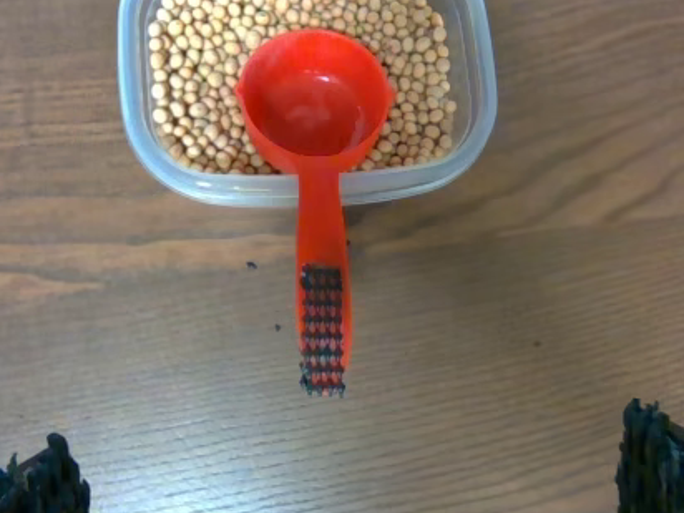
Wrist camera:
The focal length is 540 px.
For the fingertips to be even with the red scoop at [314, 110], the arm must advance 17.6 centimeters.
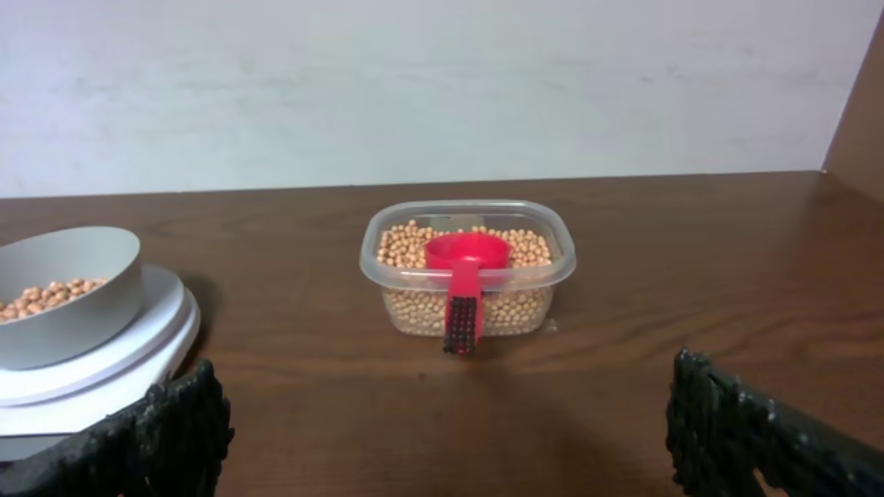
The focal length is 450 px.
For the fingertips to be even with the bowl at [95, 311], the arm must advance 16.7 centimeters.
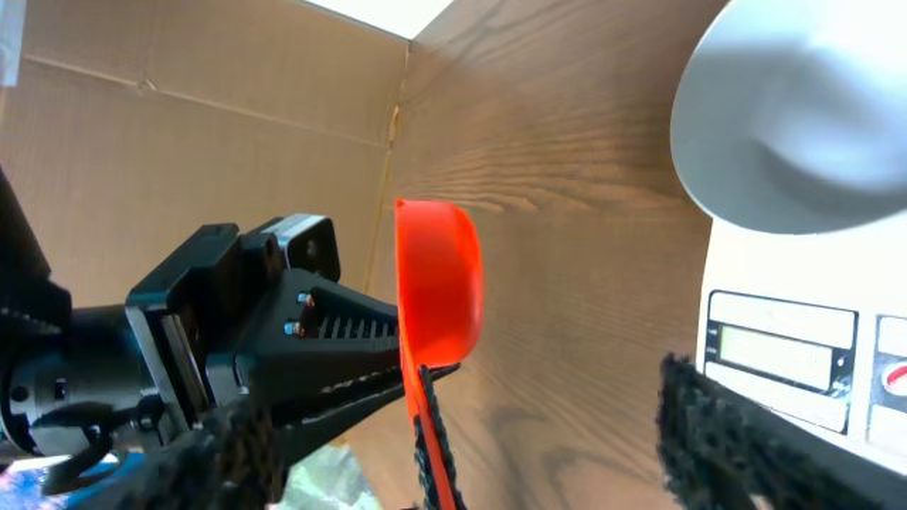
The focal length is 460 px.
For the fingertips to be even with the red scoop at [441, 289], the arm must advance 5.7 centimeters.
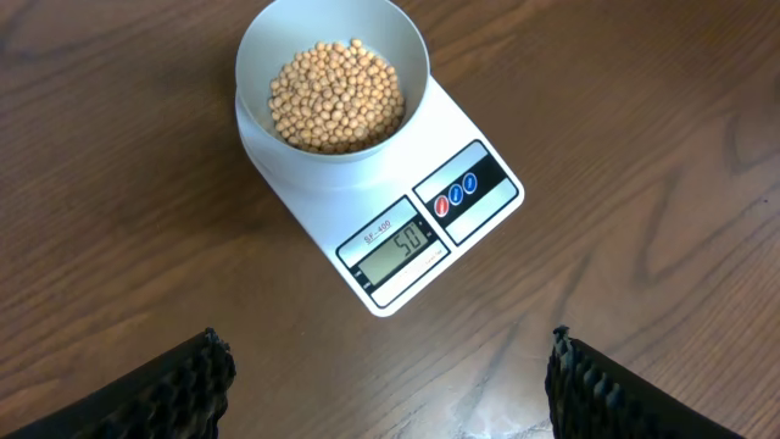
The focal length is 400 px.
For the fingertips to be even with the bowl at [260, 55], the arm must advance 20.6 centimeters.
